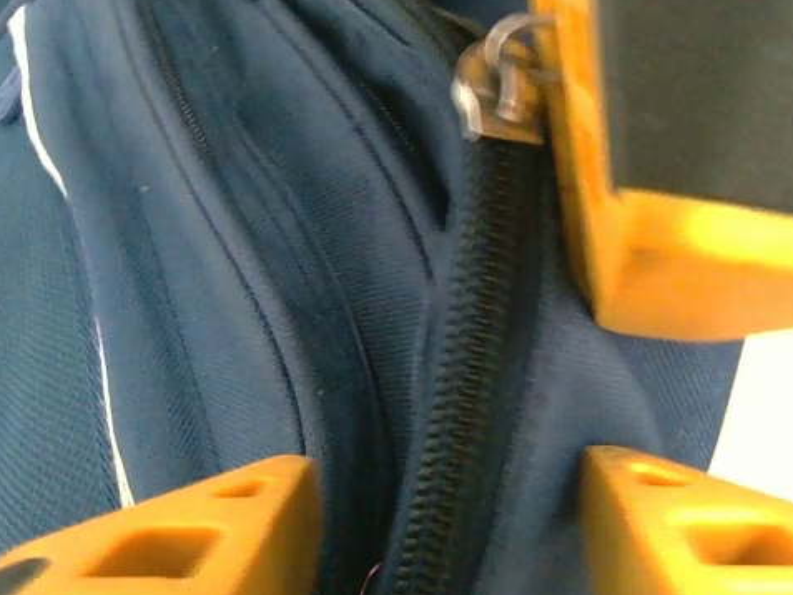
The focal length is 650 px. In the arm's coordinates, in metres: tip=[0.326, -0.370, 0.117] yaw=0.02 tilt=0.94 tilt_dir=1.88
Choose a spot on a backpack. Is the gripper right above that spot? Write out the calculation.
Backpack: pixel (218, 238)
Going straight down, the gripper lands at: (453, 487)
Offset right in the image ≈ -0.054 m
Offset up in the image ≈ 0.051 m
Image right, in the arm's axes = (cos(yaw), sin(yaw)) = (cos(0.02), sin(0.02)) = (1.000, 0.020)
Image up, in the arm's axes = (-sin(yaw), cos(yaw)) = (-0.020, 1.000)
Move = offset right * image right + offset up * image up = -0.054 * (1.000, 0.020) + 0.051 * (-0.020, 1.000) = (-0.055, 0.050) m
New position = tip + move = (0.326, -0.370) + (-0.055, 0.050) = (0.271, -0.320) m
Distance to move = sqrt((-0.055)^2 + 0.050^2) = 0.074 m
Lined up (within 0.02 m)? 0.074 >= 0.02, so no
